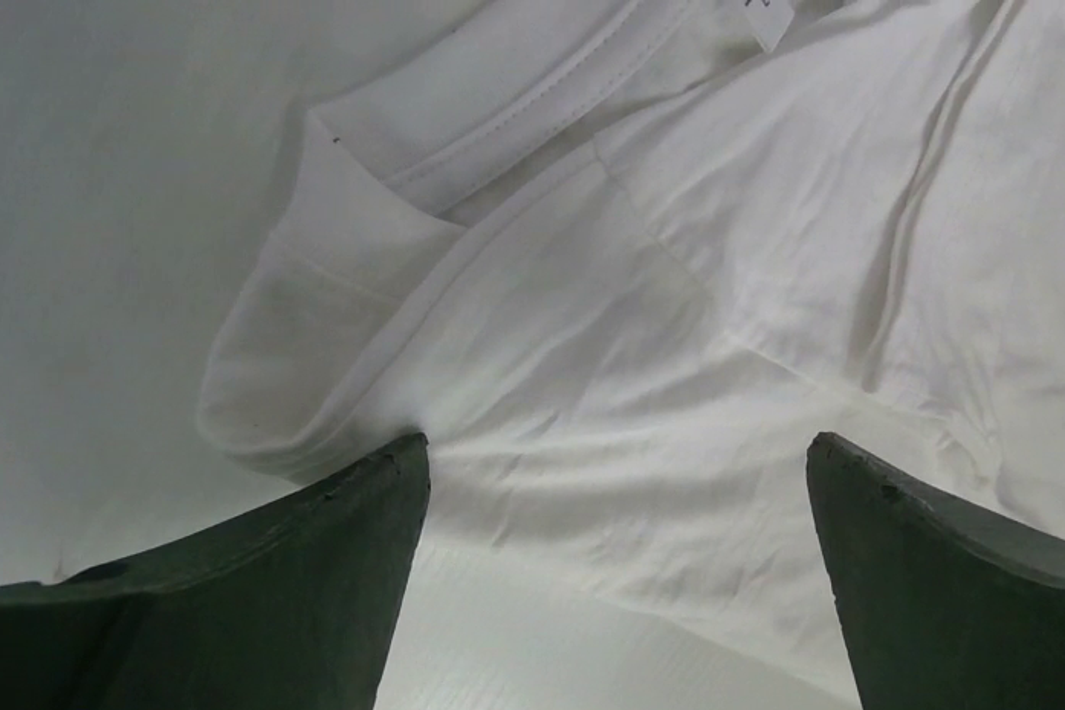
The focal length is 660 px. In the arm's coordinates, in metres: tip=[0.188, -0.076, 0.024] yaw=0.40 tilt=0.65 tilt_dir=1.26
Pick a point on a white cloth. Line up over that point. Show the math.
White cloth: pixel (899, 245)
Spot straight below the gripper: (584, 422)
Gap right in the picture ≈ 0.102 m
Gap up in the picture ≈ 0.034 m
Picture right, in the arm's axes = (cos(yaw), sin(yaw)) = (cos(0.40), sin(0.40)) = (0.921, 0.389)
Picture up, in the arm's axes = (-sin(yaw), cos(yaw)) = (-0.389, 0.921)
Move = gap right × picture right + gap up × picture up = 0.102 × (0.921, 0.389) + 0.034 × (-0.389, 0.921) = (0.081, 0.071) m
Target = tip + move = (0.188, -0.076) + (0.081, 0.071) = (0.269, -0.005) m
Length of the move = √(0.081² + 0.071²) = 0.108 m
Lined up to begin with (within 0.02 m)? 0.108 ≥ 0.02, so no
